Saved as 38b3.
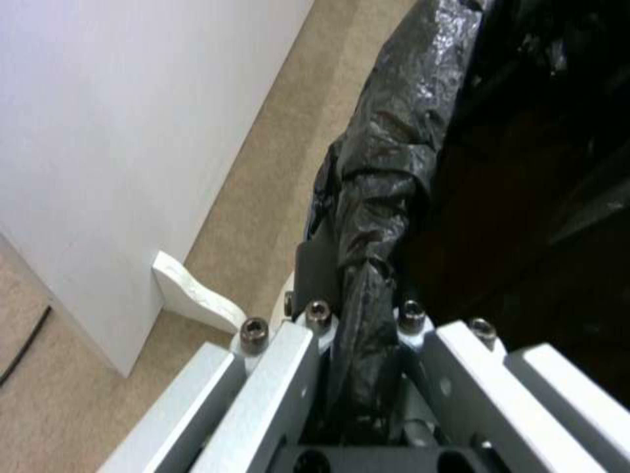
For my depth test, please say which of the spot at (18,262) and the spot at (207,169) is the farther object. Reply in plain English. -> It would be the spot at (207,169).
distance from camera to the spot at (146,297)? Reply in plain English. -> The camera is 466 mm from the spot at (146,297).
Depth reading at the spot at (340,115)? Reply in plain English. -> Roughly 843 mm.
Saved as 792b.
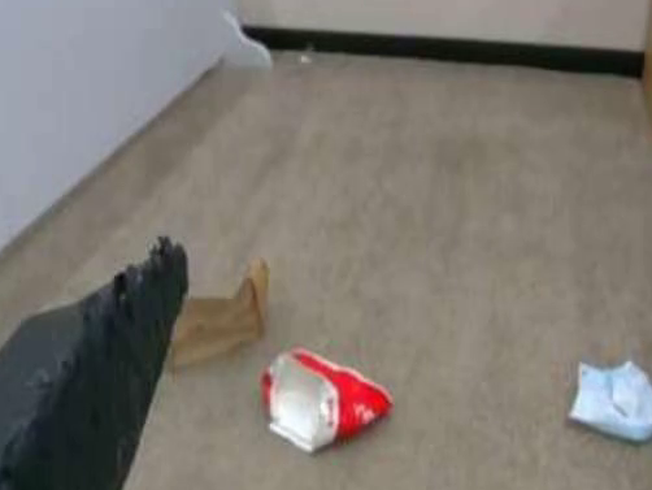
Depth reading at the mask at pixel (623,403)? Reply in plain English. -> 745 mm or so.
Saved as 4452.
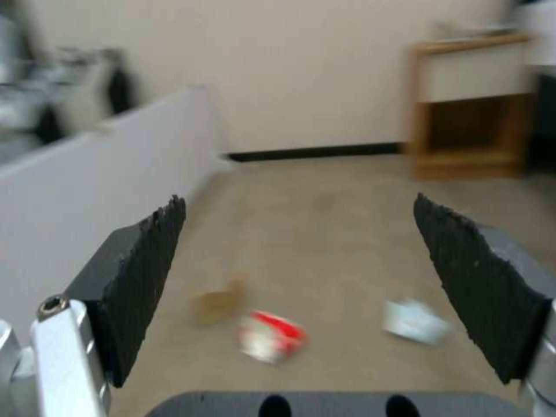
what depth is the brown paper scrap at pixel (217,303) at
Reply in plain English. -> I'd estimate 823 mm.
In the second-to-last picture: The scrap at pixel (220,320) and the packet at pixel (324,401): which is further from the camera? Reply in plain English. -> The scrap is farther.
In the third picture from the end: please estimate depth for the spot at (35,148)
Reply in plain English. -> About 252 mm.
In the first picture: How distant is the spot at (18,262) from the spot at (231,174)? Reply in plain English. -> It's about 446 mm.
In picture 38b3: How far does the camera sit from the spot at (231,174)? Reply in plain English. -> Roughly 697 mm from the viewpoint.
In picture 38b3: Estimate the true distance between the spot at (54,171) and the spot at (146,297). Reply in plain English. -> I'd say 222 mm.
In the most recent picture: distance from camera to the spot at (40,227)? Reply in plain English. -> I'd estimate 760 mm.
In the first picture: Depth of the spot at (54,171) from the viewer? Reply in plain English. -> 274 mm, roughly.
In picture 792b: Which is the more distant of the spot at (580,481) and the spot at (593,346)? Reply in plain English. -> That's the spot at (593,346).
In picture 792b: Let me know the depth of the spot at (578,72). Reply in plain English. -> Approximately 1594 mm.
